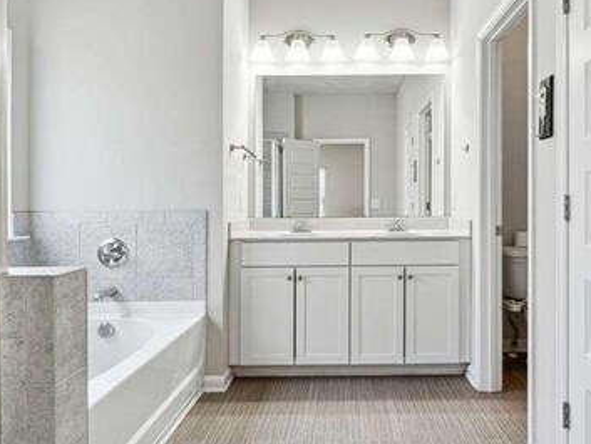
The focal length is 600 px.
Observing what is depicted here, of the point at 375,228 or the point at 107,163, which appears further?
the point at 375,228

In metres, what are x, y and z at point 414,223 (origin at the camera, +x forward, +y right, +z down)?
(4.01, 0.81, 0.01)

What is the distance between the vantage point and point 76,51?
3.46 m

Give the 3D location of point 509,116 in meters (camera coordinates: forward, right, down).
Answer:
(4.08, 1.52, -0.75)

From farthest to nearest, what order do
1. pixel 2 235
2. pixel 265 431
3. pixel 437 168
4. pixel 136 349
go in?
pixel 437 168 > pixel 136 349 > pixel 265 431 > pixel 2 235

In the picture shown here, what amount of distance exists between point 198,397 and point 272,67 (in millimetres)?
2155

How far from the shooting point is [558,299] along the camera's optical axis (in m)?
1.90

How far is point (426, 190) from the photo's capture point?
4016mm

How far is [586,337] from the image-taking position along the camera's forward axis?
1.72 metres

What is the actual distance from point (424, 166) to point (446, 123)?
0.33 m

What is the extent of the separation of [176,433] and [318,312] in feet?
3.44

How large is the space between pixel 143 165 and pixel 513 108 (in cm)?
249

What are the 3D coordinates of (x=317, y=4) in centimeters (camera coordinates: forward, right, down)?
(406, 16, -148)

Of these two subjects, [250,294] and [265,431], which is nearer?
[265,431]

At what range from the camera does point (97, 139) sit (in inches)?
137

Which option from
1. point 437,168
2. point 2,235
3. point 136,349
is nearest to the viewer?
point 2,235

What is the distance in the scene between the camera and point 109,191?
346cm

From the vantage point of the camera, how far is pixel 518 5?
2.50 metres

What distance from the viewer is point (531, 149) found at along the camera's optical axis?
222 cm

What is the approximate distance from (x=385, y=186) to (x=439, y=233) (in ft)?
2.20

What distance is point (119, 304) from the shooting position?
342cm

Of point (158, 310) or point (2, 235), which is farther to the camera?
point (158, 310)

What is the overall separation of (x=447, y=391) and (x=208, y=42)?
2323mm
